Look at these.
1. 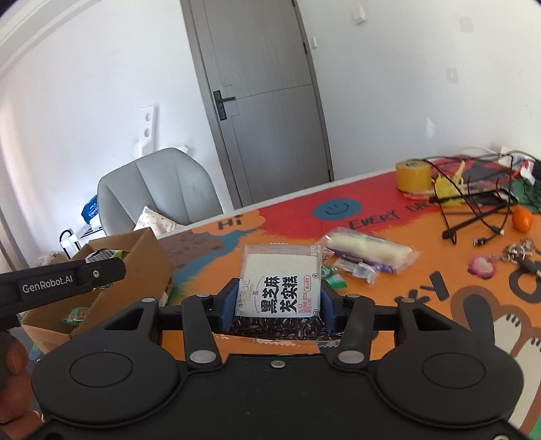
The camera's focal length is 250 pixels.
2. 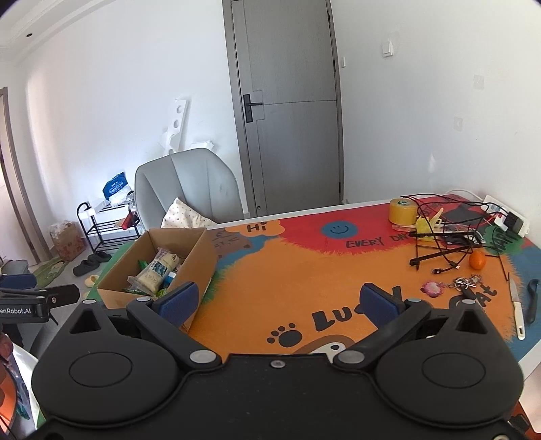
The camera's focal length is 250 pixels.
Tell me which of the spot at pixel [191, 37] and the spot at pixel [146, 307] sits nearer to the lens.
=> the spot at pixel [146, 307]
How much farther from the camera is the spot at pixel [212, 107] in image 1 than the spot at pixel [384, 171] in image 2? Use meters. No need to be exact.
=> 0.3 m
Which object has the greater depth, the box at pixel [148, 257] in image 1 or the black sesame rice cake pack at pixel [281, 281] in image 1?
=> the box
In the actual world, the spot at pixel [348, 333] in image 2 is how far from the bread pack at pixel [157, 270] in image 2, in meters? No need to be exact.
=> 0.4 m
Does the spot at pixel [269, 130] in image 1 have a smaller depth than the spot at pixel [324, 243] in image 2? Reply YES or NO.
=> NO
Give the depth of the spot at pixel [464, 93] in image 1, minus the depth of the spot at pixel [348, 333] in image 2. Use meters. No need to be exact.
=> 0.2 m
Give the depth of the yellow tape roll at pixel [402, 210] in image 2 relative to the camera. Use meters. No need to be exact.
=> 0.6 m
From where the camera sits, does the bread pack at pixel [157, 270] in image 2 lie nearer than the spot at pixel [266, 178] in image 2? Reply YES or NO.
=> YES
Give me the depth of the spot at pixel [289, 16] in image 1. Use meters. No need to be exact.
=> 1.5 m
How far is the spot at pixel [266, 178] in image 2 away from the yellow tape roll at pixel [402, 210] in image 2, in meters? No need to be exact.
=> 1.7 m
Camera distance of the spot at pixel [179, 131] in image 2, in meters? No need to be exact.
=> 1.8 m
